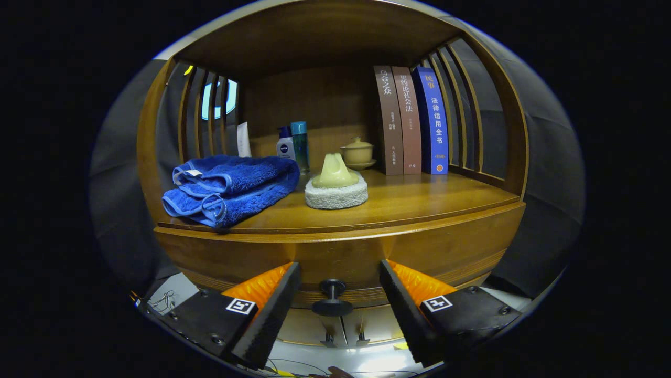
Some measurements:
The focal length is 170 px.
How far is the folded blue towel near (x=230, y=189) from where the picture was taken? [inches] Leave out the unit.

6.2

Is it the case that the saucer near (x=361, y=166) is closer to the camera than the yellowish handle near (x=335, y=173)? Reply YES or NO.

NO

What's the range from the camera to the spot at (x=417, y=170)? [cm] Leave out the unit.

31.2

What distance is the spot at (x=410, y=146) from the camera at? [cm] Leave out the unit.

29.8

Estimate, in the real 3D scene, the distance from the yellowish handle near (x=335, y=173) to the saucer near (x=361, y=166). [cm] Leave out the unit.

20.3

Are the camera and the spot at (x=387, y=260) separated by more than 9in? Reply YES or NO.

NO

